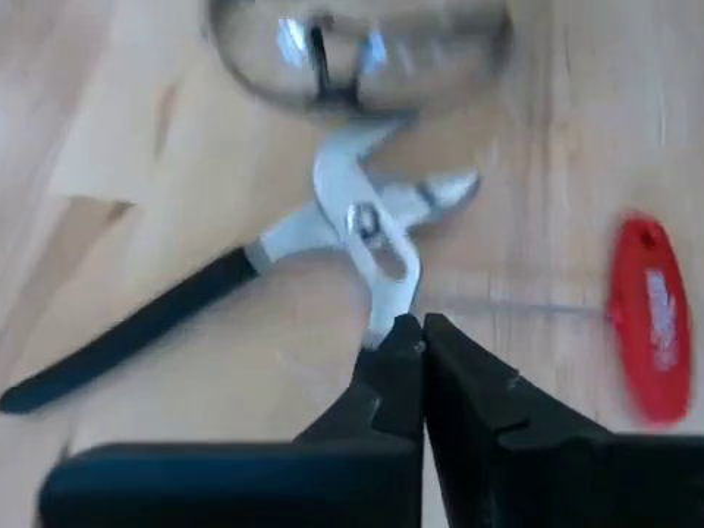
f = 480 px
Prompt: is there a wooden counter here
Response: yes

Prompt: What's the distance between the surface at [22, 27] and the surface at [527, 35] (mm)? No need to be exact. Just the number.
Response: 243

